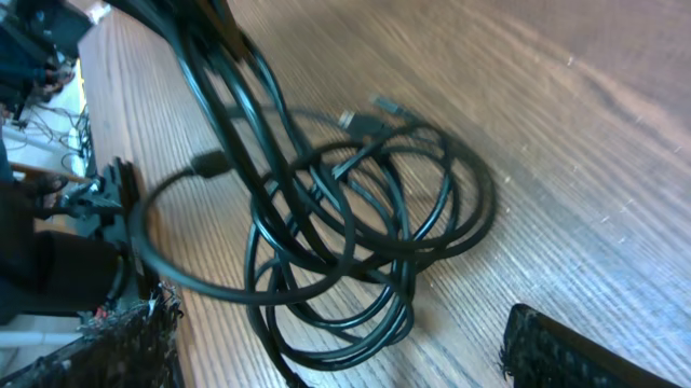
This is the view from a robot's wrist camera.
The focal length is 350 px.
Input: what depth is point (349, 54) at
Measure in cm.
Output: 31.4
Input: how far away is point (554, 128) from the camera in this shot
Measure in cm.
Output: 21.3
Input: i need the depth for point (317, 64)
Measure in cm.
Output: 32.8
